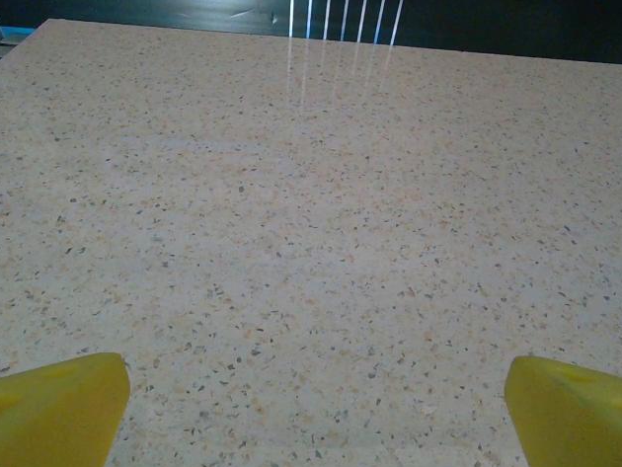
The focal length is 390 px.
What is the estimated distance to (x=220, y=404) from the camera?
0.519 feet

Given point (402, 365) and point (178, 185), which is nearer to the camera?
point (402, 365)

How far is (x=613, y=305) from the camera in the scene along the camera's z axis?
0.208m

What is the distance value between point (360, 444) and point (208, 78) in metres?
0.310

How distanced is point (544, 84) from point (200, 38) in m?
0.355

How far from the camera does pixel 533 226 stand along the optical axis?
245 millimetres

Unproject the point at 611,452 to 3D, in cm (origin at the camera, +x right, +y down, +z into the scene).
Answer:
(4.9, 3.5, 6.2)

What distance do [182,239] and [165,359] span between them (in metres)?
0.070

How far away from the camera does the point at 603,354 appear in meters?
0.188

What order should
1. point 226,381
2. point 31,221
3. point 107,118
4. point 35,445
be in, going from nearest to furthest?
point 35,445
point 226,381
point 31,221
point 107,118

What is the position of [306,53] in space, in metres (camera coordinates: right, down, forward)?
(-0.005, -0.182, 0.389)

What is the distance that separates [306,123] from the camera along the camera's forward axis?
30.2 cm

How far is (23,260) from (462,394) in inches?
8.90

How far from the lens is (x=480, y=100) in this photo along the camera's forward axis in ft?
1.158

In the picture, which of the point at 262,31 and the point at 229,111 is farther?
the point at 262,31

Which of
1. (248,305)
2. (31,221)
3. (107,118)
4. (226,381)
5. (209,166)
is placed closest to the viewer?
(226,381)

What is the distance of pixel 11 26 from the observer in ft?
1.323

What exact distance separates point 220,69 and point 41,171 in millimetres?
179

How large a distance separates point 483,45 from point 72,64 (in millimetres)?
419

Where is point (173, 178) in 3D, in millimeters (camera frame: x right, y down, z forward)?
(-89, -36, 248)

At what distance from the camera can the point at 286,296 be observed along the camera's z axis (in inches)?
7.70

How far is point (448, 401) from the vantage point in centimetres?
16.7

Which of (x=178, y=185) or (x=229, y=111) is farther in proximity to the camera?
(x=229, y=111)
